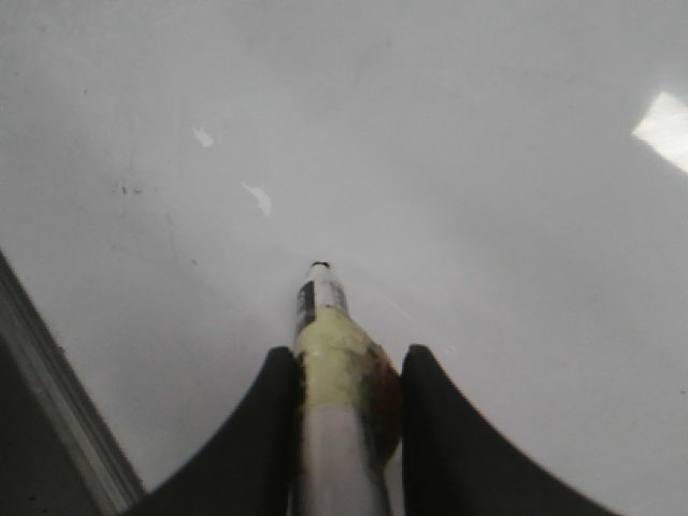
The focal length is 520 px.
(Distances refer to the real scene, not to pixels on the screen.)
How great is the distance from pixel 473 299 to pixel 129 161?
0.511 ft

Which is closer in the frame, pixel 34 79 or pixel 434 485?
pixel 434 485

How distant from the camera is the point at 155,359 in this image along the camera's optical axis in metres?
0.208

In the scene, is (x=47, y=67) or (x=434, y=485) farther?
(x=47, y=67)

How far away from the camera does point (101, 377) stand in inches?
8.39

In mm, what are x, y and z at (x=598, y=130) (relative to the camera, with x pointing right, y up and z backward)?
(81, 38, -172)

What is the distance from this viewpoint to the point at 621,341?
0.526ft

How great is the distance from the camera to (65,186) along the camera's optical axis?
23.7cm

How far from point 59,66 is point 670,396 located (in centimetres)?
28.0

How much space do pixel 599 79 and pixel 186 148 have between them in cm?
15.8

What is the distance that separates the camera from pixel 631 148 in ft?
0.553

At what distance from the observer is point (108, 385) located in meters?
0.212

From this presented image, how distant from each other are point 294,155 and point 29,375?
141mm

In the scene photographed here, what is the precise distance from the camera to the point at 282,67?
21.3 cm

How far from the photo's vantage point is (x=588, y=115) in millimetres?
174

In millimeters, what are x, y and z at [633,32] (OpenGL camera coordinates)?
(94, 70, -175)

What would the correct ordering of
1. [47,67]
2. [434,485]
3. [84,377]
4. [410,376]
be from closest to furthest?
[434,485]
[410,376]
[84,377]
[47,67]

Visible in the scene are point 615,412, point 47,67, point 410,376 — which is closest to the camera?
point 410,376

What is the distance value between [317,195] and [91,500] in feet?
0.464

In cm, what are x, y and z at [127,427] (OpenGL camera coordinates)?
(-8.6, -7.0, -20.6)

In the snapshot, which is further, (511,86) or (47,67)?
(47,67)

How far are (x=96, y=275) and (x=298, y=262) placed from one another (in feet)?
0.302

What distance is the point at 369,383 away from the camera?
0.103m
